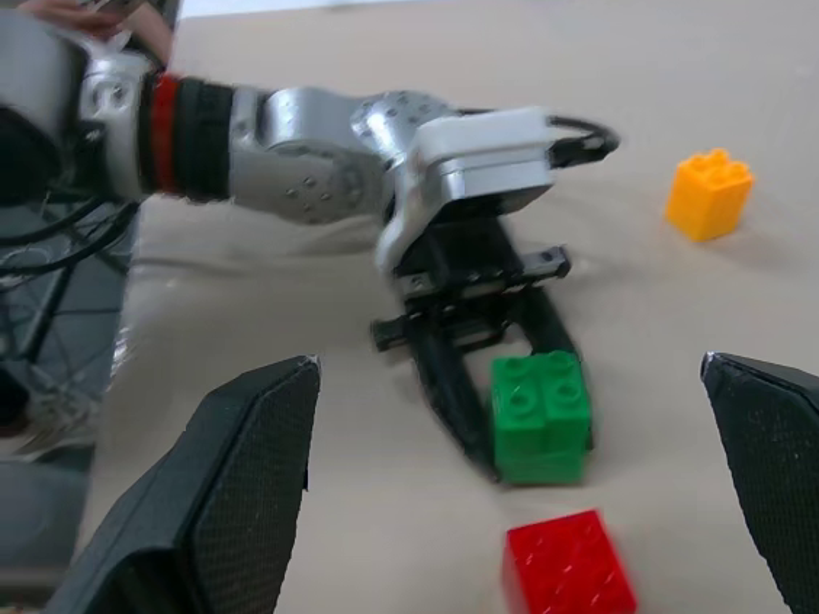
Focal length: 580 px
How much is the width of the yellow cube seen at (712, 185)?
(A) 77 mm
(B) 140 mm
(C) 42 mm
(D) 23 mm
C
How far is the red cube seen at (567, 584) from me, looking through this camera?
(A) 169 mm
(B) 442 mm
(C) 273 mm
A
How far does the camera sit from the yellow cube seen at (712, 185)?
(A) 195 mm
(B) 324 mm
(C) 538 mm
B
